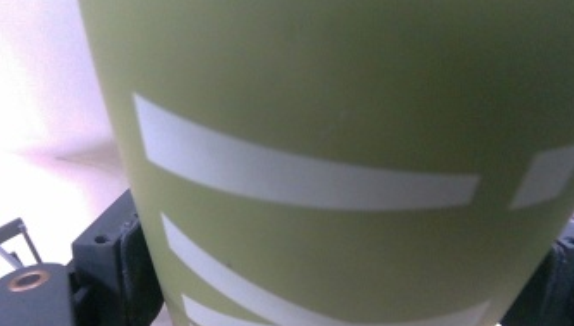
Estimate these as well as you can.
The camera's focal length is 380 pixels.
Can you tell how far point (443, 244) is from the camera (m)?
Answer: 0.04
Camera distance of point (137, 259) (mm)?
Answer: 72
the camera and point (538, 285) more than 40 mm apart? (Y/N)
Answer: Y.
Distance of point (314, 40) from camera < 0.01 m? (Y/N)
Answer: N.
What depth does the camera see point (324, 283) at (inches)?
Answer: 2
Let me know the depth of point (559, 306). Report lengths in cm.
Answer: 7
